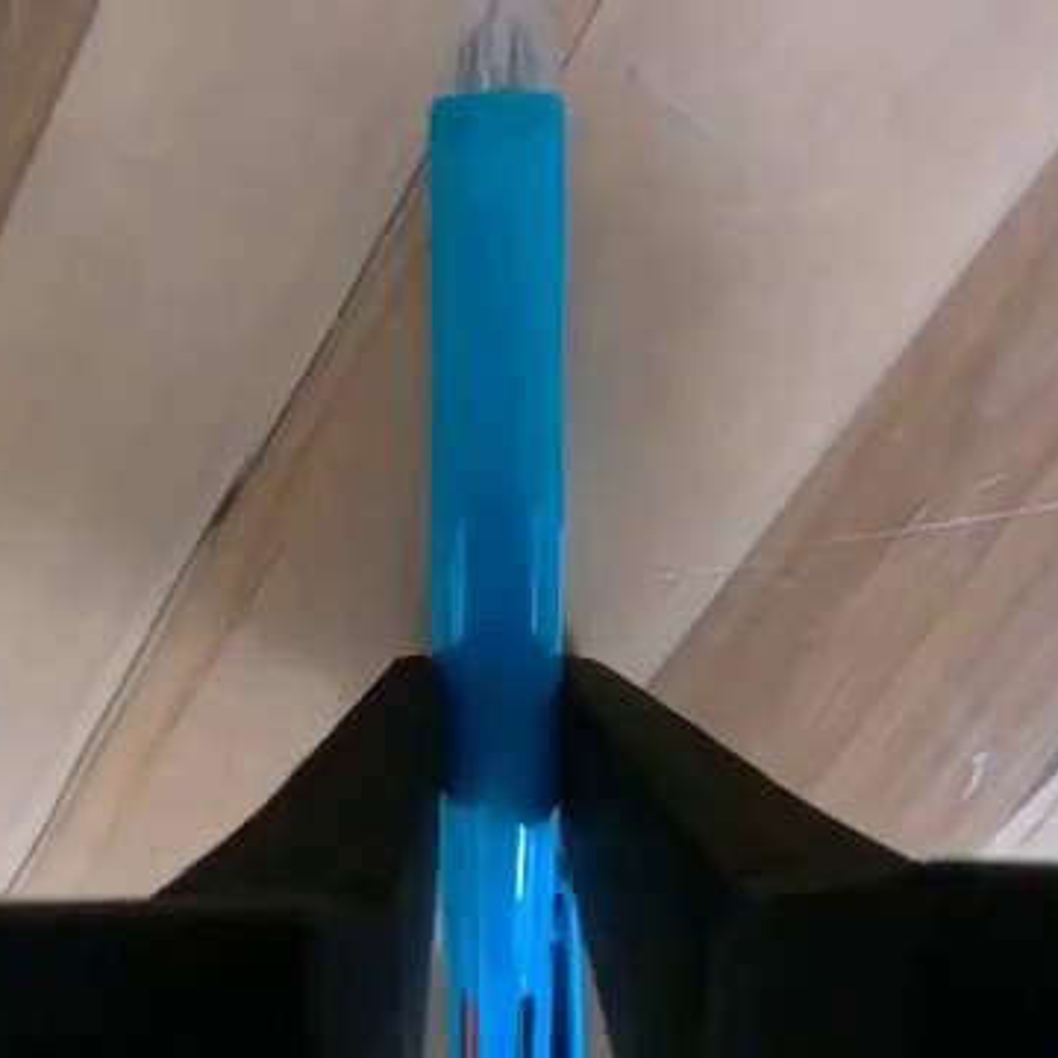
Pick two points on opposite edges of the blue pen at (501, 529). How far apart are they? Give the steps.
True span ≈ 1.2 cm
Edges: (430, 531), (565, 528)
Span in pixels = √((565 − 430)² + (531 − 528)²) = 135 px
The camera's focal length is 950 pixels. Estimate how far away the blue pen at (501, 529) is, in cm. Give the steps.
Distance from the camera = focal length × true span ÷ span in pixels = 950 × 1.2 ÷ 135 = 8.4 cm
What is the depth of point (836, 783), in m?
0.097
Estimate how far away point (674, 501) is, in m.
0.089
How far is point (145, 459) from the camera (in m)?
0.092
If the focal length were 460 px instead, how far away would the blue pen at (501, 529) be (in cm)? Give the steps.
Distance from the camera = focal length × true span ÷ span in pixels = 460 × 1.2 ÷ 135 = 4.1 cm
